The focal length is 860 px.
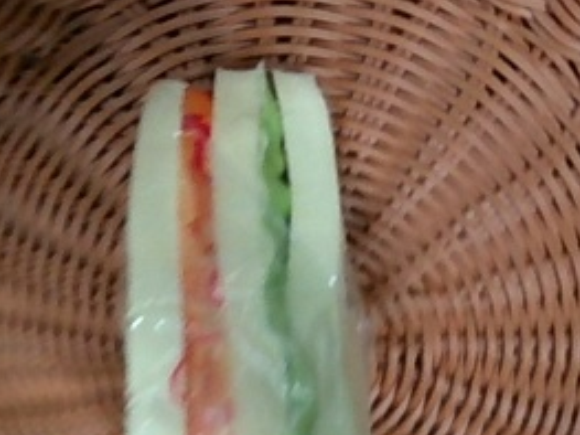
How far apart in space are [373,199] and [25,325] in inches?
4.48

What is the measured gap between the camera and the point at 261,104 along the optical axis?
213 mm

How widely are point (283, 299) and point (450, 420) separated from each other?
0.096 meters

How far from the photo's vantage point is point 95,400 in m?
0.269

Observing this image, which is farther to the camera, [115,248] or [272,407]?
[115,248]

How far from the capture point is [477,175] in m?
0.238

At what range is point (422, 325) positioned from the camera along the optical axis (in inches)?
9.87

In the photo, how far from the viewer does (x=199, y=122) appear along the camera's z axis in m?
0.210

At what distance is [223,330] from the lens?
185 millimetres

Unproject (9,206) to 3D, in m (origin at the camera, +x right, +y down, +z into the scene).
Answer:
(-0.082, -0.003, 0.254)

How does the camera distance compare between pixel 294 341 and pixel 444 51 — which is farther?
pixel 444 51

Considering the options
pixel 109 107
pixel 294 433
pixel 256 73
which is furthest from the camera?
pixel 109 107

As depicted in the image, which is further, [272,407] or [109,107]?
[109,107]

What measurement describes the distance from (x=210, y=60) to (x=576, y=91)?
0.100m

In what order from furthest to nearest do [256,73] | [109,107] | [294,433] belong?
[109,107], [256,73], [294,433]

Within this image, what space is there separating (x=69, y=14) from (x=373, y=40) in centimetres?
8.4

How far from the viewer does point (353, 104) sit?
0.236 metres

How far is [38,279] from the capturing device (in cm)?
25.9

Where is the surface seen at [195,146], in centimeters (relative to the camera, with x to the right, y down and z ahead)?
(-2.3, -1.7, 20.7)

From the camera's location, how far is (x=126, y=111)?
243mm

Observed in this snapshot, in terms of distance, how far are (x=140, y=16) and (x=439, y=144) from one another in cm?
9.0

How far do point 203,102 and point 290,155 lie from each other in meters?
0.026

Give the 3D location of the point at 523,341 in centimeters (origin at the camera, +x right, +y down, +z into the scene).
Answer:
(6.9, 3.6, 24.9)
